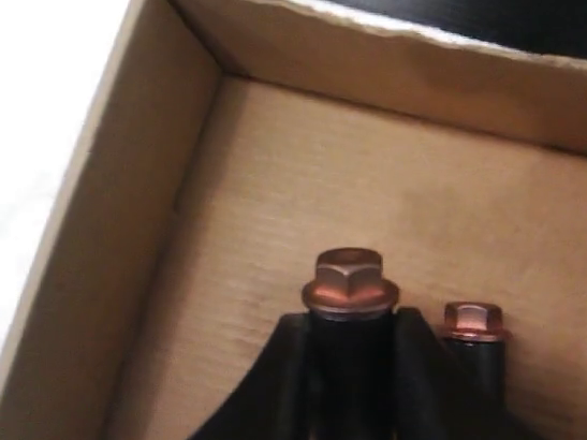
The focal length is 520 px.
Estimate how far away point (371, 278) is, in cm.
10.6
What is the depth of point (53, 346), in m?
0.14
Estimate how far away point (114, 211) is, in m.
0.15
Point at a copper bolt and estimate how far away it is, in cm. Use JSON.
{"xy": [475, 322], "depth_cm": 15.3}
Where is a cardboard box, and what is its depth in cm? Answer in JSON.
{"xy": [263, 132], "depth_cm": 18.3}
